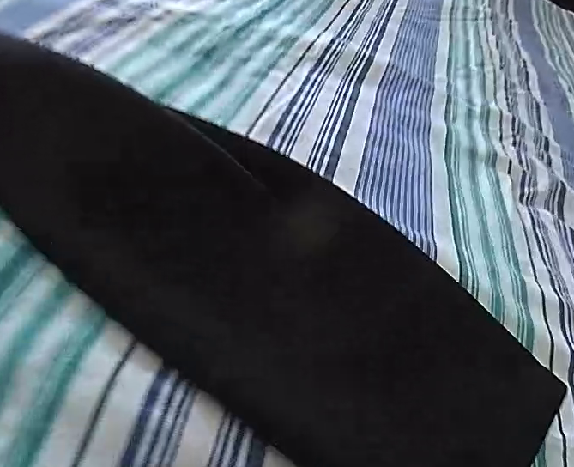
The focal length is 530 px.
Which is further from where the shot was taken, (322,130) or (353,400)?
(322,130)

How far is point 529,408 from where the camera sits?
0.240m

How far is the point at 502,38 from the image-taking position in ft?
2.726

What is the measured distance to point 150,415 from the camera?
0.189 m

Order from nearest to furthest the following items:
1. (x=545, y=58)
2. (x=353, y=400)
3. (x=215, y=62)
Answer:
(x=353, y=400) < (x=215, y=62) < (x=545, y=58)

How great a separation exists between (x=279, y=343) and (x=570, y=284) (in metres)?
0.257

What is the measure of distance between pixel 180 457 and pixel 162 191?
0.472 feet

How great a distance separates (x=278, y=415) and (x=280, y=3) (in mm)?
510

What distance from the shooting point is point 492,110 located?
1.827ft

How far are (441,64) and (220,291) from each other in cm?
49.1

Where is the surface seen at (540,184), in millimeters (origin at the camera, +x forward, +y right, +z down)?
(466, 236, -58)

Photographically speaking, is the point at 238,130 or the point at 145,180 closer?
the point at 145,180

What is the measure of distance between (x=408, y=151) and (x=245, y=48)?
170 millimetres

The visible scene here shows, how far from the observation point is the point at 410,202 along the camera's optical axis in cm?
36.2

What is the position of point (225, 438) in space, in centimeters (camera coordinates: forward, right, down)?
(19.1, -2.5, 7.7)

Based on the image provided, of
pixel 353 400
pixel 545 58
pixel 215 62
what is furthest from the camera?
pixel 545 58

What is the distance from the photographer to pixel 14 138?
0.888 ft

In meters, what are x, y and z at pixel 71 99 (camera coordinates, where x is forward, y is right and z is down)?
(0.309, -0.133, -0.092)

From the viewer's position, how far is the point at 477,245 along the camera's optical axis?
353 mm

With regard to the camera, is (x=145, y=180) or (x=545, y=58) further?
(x=545, y=58)

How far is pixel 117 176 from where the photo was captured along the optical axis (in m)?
0.274

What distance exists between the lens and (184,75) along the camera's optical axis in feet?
1.273

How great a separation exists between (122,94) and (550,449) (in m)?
0.326
